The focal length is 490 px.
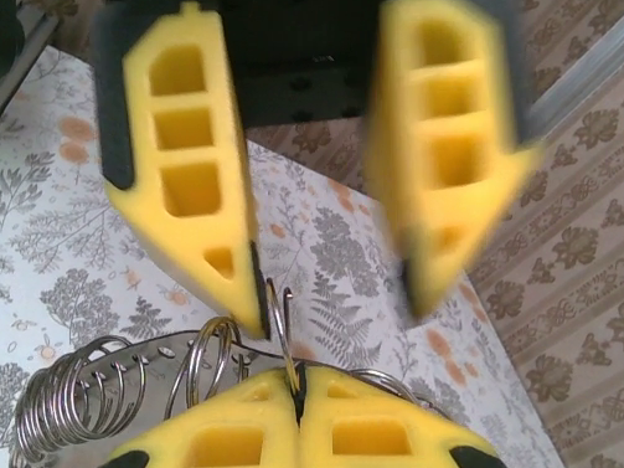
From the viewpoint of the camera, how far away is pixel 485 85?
0.310ft

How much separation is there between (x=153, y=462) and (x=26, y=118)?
0.50 meters

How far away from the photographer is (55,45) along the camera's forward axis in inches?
25.00

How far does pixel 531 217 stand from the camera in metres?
0.82

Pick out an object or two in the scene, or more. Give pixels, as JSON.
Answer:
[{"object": "keyring", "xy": [89, 402]}]

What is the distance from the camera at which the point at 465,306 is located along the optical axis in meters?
0.75

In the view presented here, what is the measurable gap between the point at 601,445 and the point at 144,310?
58.2 cm

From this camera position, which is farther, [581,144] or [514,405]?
[581,144]

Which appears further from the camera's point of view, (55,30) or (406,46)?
(55,30)

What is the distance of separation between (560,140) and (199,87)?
845 millimetres

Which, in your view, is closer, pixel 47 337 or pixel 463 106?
pixel 463 106

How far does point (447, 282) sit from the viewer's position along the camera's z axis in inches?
3.71

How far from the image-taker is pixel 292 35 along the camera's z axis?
0.13 meters

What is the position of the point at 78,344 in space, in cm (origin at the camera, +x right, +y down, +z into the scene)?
(-16.8, 7.9, 34.4)

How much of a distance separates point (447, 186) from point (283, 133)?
0.71m

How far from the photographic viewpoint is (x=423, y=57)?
10.1 cm

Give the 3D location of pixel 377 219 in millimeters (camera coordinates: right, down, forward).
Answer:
(104, -24, 775)

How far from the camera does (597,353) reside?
2.177ft
